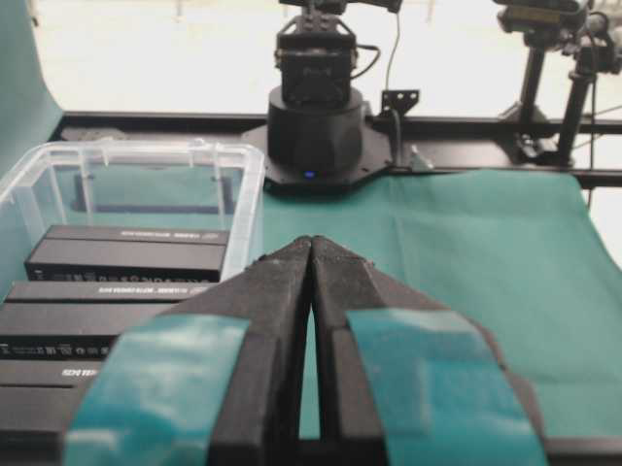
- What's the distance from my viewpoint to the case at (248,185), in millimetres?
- 463 mm.
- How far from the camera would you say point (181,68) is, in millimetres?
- 2258 mm.
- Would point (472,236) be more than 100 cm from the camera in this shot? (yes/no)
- No.
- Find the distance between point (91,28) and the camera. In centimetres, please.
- 270.7 cm.
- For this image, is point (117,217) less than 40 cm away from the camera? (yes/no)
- No.
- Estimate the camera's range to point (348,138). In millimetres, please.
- 748 mm.
